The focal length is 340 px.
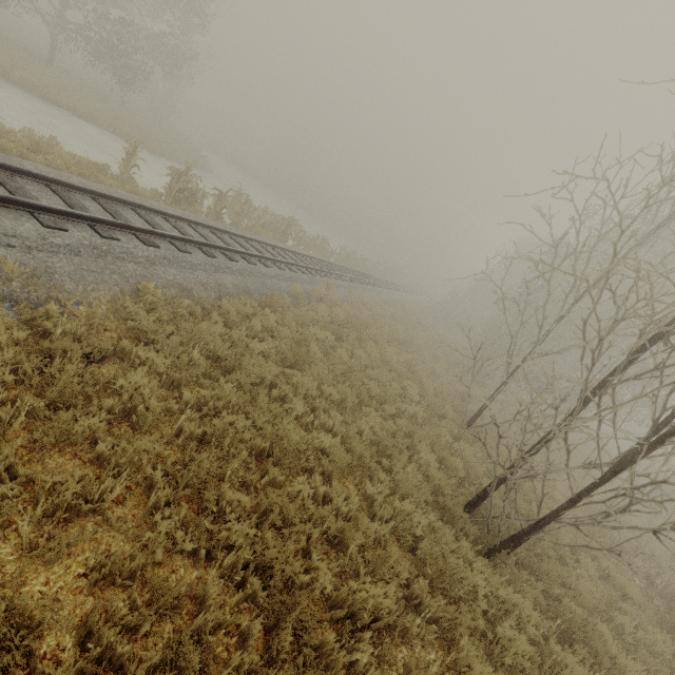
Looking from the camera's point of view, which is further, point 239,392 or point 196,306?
point 196,306

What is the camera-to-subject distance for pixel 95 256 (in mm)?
6309

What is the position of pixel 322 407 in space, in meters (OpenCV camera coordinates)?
(-0.32, 1.46, 7.02)

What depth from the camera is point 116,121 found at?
20.9 m

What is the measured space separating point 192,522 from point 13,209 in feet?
19.9

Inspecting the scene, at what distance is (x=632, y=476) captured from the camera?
18.6 feet

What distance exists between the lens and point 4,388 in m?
3.93

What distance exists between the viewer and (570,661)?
4.82 meters

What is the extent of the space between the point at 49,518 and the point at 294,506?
2.70m

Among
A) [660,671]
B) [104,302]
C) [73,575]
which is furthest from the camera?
[660,671]

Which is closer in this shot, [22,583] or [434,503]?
[22,583]

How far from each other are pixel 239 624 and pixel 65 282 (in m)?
5.33

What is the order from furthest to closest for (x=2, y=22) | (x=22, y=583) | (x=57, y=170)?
(x=2, y=22), (x=57, y=170), (x=22, y=583)

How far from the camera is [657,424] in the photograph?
18.9ft

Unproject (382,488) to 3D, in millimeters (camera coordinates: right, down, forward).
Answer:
(817, 2759, 6152)

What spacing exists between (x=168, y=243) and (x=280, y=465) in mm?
6483

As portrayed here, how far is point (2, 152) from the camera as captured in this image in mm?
7961

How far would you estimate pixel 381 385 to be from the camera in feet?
34.0

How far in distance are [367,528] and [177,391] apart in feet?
12.2

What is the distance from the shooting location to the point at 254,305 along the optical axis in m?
9.38

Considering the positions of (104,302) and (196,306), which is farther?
(196,306)

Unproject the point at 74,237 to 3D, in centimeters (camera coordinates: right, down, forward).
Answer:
(-481, -182, 617)
